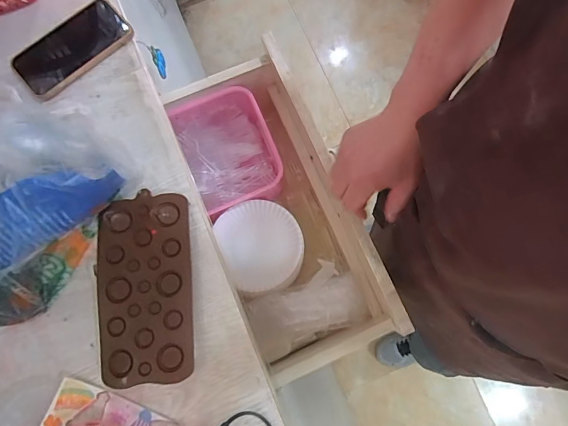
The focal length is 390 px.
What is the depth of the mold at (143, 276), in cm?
44.7
